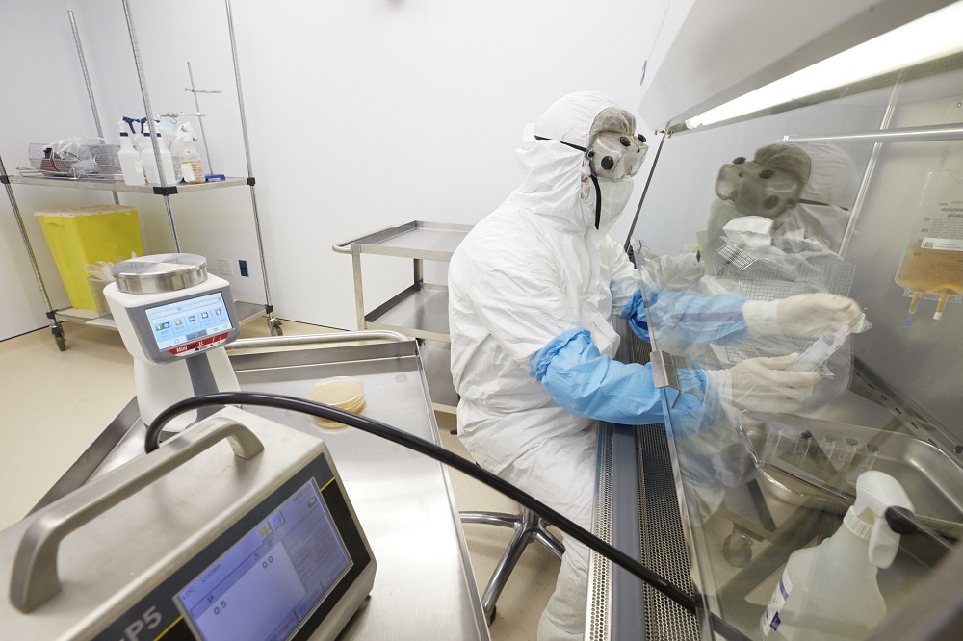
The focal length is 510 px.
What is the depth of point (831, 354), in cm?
90.3
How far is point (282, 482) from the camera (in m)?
0.703
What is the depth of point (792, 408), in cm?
90.2
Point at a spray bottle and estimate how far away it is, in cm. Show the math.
Position in the image: (839, 571)
Endpoints: (794, 638), (898, 484)
Size in the image = sqrt((898 - 794)^2 + (638 - 484)^2) = 186 px
Real size: about 23.0 cm
Distance = focal length * real size / size in the image = 510 * 23.0 / 186 = 63.1 cm
